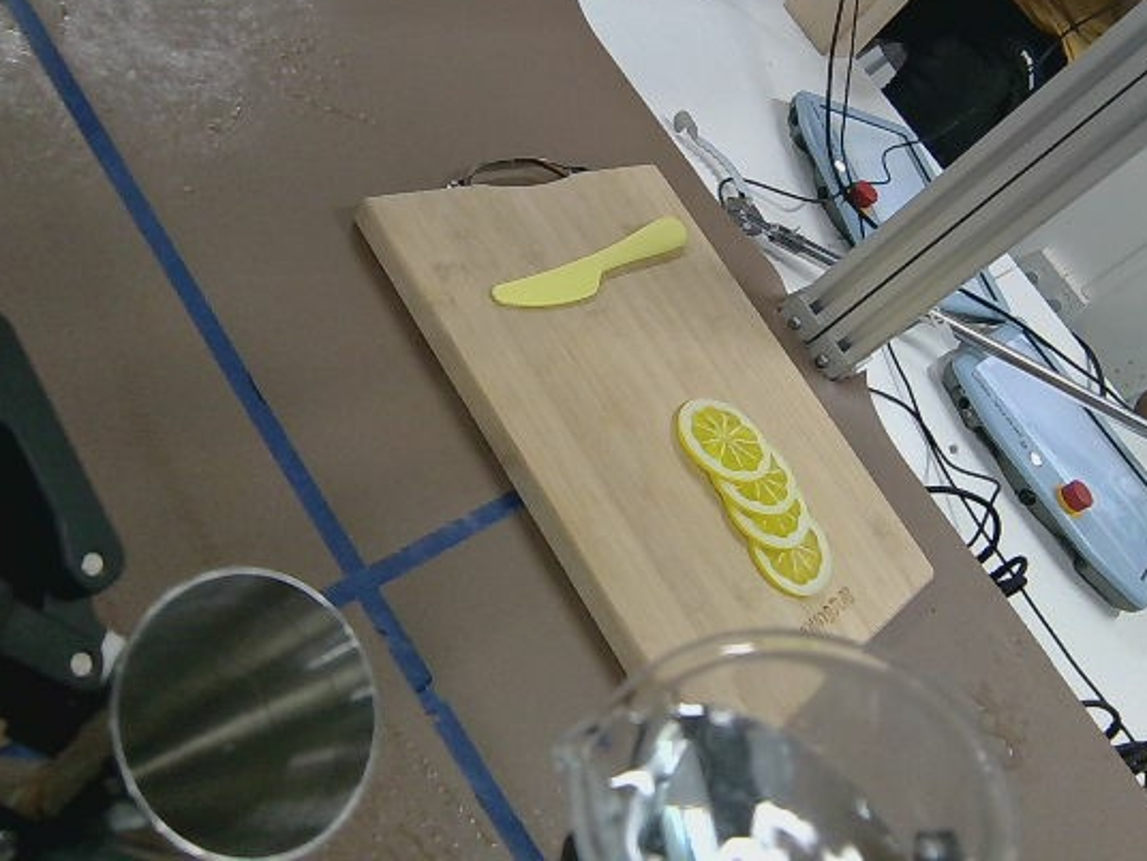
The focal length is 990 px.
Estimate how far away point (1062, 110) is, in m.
0.556
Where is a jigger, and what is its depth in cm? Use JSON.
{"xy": [245, 703], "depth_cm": 19.2}
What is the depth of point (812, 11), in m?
1.296
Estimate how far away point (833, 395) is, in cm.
67.4
